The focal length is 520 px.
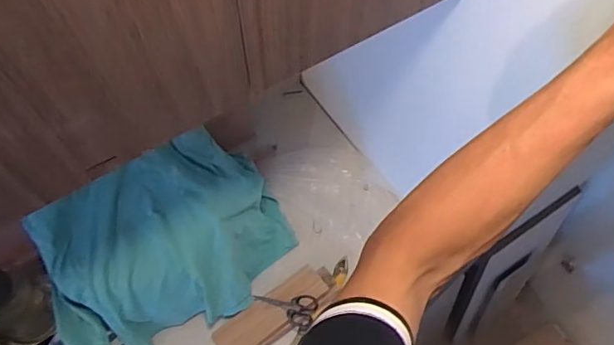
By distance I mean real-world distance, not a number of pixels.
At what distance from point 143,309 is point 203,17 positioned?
2.212 feet

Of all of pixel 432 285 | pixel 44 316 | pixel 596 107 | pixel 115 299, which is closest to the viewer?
pixel 596 107

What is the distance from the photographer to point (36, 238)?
864 mm

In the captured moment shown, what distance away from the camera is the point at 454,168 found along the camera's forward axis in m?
0.36

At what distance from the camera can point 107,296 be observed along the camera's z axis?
3.028 feet

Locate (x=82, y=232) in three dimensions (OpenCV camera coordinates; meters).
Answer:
(-0.377, 0.102, 0.890)

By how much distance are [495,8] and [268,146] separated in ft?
2.35

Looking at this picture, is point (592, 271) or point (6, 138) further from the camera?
point (592, 271)

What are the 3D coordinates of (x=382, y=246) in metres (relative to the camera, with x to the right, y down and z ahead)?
(0.055, 0.054, 0.373)

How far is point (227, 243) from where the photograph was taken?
3.217 ft

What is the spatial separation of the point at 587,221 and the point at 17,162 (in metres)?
1.56

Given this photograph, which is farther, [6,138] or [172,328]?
[172,328]

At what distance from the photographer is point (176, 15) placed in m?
0.42

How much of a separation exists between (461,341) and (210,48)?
1704mm

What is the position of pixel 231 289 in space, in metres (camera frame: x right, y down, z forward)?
(-0.145, 0.226, 1.003)

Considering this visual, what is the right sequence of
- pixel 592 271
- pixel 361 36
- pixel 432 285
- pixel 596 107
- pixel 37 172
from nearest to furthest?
1. pixel 596 107
2. pixel 432 285
3. pixel 37 172
4. pixel 361 36
5. pixel 592 271

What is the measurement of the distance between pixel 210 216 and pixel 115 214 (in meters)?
0.16

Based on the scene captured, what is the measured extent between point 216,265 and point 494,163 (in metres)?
0.71

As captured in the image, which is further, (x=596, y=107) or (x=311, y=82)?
(x=311, y=82)

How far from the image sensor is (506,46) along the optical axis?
65.4cm

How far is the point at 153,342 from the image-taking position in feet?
3.29

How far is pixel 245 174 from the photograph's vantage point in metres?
1.08

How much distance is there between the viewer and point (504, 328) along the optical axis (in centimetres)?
196.0
